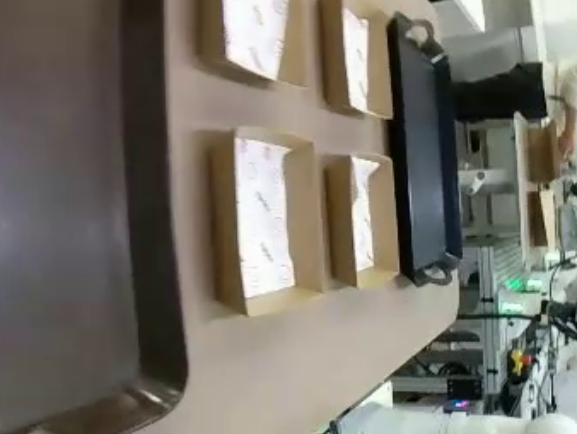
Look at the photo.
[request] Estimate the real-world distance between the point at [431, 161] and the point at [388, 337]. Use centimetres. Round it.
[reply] Roughly 31 cm in a straight line.
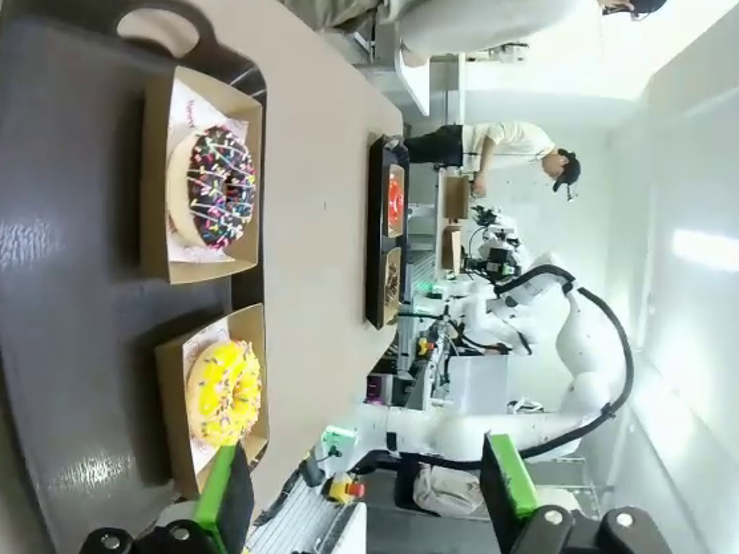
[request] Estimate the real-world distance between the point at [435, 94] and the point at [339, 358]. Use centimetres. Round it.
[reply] Roughly 360 cm in a straight line.
